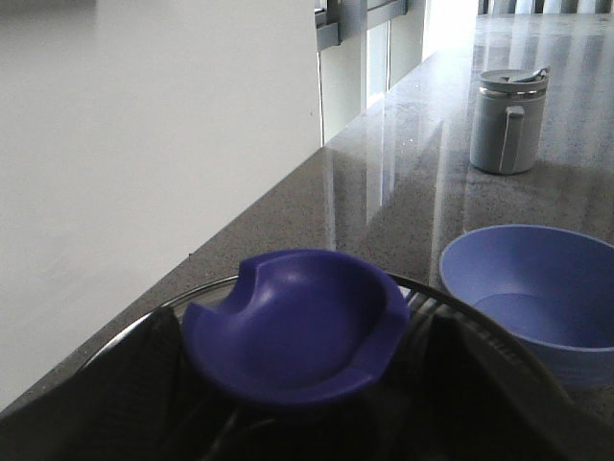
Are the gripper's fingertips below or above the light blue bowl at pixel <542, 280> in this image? Below.
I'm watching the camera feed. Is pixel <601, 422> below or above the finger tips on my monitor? Below.
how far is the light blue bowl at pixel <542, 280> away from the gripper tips Around 35.2 centimetres.
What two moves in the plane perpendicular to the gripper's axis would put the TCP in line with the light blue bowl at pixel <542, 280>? Right 20.3 centimetres, down 12.6 centimetres.
